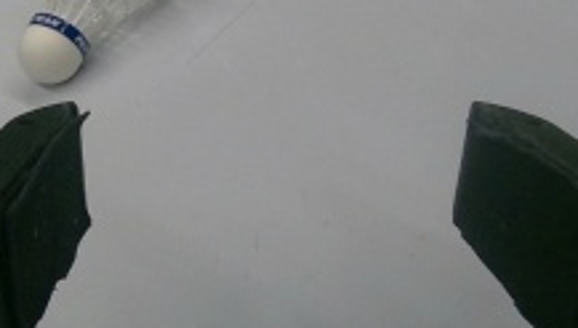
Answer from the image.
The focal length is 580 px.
(1) Do you think pixel (x=22, y=294) or pixel (x=318, y=180) is closer to the camera?
[A] pixel (x=22, y=294) [B] pixel (x=318, y=180)
Solution: A
(2) Distance of pixel (x=49, y=254) from the lens?
[A] 14.7 centimetres [B] 8.0 centimetres [C] 27.0 centimetres
Solution: B
(3) Quick sanity check: pixel (x=3, y=206) more than 12 centimetres out from the camera?
[A] Yes [B] No
Solution: B
